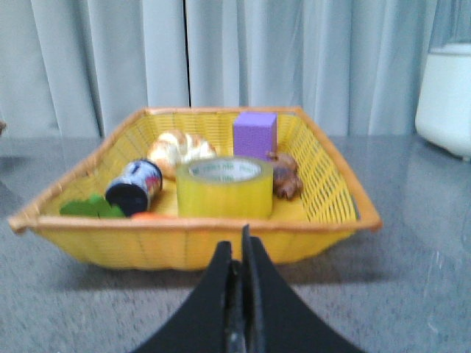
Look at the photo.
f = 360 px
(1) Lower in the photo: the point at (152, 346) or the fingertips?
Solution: the point at (152, 346)
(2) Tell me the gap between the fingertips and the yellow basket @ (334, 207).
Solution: approximately 24.9 cm
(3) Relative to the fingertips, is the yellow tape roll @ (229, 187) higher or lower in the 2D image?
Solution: higher
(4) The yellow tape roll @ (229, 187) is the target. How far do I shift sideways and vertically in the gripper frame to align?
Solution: left: 0.8 cm, then down: 7.3 cm
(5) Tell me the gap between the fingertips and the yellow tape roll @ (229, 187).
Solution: approximately 24.4 cm
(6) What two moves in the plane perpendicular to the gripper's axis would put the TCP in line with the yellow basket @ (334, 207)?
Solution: right: 9.2 cm, then down: 8.7 cm
